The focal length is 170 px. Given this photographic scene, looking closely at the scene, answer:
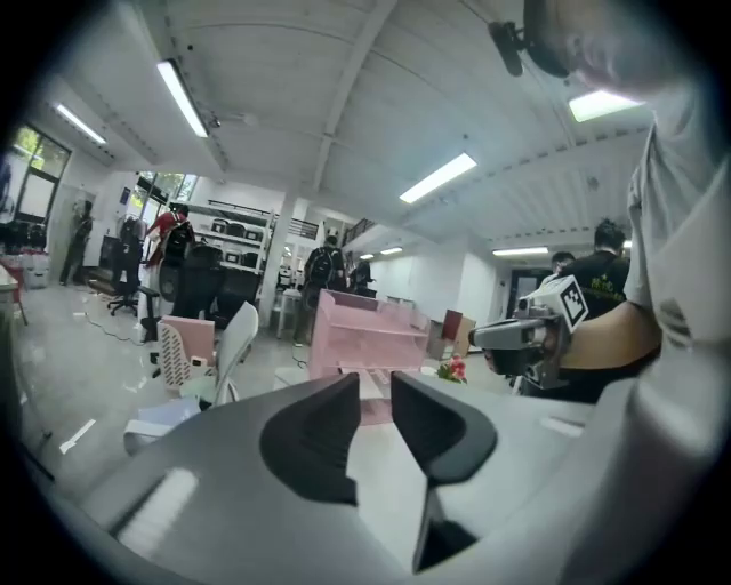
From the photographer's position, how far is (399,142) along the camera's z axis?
1.697m

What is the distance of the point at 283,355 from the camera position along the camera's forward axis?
2084mm

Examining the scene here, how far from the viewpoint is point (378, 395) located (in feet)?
1.161

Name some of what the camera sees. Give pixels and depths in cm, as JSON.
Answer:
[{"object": "organizer", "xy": [360, 336], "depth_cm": 32.8}]

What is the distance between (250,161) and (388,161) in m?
2.477

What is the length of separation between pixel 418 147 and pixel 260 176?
290.9 cm

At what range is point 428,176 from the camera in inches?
66.97

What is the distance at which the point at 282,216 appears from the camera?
2939 mm

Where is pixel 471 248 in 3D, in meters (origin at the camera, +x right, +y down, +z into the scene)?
(2.354, -0.931, 3.532)

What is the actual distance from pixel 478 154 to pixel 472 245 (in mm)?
2363

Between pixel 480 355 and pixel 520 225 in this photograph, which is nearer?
pixel 520 225

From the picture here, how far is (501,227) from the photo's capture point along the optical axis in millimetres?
2906

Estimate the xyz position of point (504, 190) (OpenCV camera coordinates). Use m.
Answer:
(1.990, -1.450, 1.912)

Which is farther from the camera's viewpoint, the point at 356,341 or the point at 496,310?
the point at 496,310

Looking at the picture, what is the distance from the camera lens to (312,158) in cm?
224.3

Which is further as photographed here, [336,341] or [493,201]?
[493,201]

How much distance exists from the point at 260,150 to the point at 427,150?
2.531m

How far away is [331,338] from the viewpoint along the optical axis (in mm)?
310
